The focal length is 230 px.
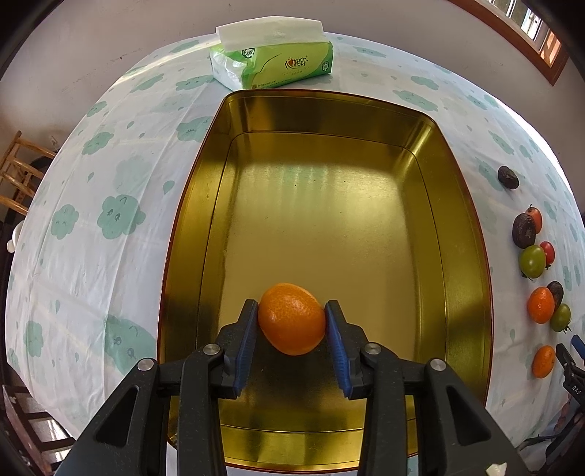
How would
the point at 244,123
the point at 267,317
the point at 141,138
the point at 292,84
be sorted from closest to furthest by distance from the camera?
the point at 267,317
the point at 244,123
the point at 141,138
the point at 292,84

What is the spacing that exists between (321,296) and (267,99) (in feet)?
0.51

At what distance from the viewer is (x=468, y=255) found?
11.6 cm

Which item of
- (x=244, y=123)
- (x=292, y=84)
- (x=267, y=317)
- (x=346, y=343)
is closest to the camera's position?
(x=346, y=343)

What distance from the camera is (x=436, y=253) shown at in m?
0.15

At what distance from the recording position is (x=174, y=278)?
10.0 centimetres

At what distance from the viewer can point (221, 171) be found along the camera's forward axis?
0.542 feet

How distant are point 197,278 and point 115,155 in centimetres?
20.2

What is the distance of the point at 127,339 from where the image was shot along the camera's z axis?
0.12 m

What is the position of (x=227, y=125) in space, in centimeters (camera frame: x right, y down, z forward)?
(-5.1, -9.9, 15.7)

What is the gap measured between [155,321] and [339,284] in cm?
13.1

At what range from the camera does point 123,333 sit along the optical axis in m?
0.13

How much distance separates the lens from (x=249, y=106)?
155 mm

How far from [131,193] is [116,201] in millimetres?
20

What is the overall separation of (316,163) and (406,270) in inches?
4.36

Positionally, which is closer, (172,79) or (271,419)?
(271,419)

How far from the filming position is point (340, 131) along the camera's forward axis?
0.18 metres

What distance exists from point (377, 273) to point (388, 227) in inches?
1.51

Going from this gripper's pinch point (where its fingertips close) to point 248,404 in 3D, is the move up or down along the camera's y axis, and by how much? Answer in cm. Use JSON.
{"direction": "down", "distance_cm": 6.3}

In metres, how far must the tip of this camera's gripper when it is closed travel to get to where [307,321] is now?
0.03

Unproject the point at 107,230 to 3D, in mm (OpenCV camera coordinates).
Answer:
(-167, -17, 155)

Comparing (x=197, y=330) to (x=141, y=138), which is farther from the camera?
(x=141, y=138)

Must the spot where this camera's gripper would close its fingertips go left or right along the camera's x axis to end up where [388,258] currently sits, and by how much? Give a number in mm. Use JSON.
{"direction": "right", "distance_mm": 70}

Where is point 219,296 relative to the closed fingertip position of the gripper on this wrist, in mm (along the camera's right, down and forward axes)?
(-46, -4, 8)

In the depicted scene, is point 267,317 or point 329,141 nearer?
point 267,317

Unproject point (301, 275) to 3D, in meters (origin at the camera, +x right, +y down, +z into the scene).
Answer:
(0.007, 0.017, 0.146)

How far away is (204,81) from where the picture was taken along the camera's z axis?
9.16 inches
